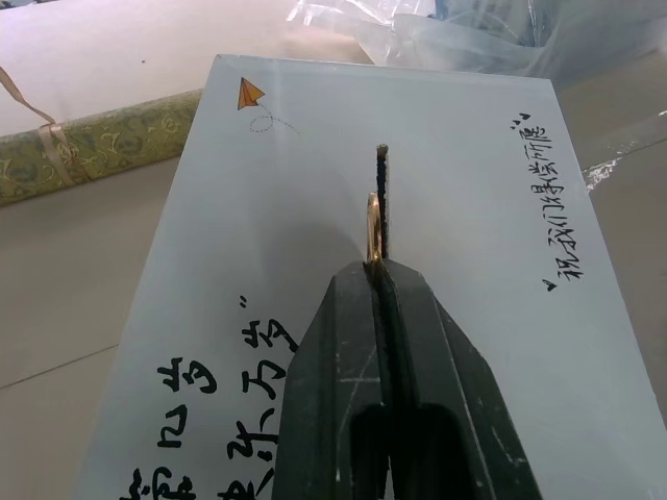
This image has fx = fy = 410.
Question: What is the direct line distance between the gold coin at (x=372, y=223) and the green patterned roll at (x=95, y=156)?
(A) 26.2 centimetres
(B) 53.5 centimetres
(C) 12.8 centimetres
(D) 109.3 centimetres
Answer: (A)

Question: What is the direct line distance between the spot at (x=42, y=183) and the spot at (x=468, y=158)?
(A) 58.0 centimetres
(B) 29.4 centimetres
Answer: (B)

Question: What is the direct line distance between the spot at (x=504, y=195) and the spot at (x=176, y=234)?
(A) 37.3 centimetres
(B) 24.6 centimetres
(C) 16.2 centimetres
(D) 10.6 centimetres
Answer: (D)

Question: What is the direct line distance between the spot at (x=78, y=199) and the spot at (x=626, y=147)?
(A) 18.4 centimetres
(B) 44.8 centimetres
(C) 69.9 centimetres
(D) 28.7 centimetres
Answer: (B)

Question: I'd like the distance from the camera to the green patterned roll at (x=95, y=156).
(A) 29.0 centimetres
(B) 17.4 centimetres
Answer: (A)

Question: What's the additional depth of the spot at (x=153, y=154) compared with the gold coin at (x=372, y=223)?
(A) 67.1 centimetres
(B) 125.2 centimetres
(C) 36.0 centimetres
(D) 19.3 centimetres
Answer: (D)

